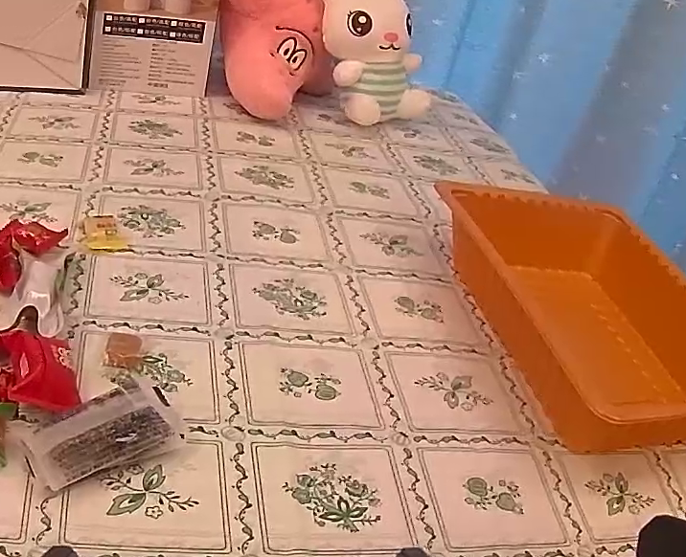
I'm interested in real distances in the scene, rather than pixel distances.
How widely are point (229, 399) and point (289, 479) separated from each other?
66mm

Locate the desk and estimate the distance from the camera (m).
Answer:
(222, 319), 0.477 m

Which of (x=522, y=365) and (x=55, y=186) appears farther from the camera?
(x=55, y=186)

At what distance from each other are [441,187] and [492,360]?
0.503 feet

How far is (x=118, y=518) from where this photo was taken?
327 mm

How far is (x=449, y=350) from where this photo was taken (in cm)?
51.3

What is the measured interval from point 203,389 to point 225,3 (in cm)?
52.1

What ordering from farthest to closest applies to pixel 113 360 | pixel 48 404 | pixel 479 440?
pixel 479 440 > pixel 113 360 > pixel 48 404

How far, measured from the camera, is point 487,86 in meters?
1.096

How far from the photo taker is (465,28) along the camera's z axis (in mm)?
1010

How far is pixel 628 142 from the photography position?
108.6 cm

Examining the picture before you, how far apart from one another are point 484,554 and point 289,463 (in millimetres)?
121

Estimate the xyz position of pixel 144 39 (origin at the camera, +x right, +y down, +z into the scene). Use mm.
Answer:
(-208, -268, 736)

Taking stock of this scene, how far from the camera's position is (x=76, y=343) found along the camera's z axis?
420mm

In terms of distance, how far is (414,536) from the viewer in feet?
1.205

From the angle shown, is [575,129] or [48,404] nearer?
[48,404]

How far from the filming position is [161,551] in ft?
1.044

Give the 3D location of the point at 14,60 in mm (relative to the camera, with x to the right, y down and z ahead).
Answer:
(-339, -245, 687)
